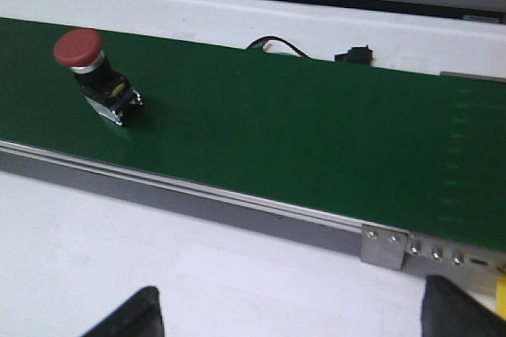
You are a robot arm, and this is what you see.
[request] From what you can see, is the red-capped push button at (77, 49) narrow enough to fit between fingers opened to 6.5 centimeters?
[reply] Yes.
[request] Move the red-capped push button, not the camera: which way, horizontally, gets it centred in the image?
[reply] Right.
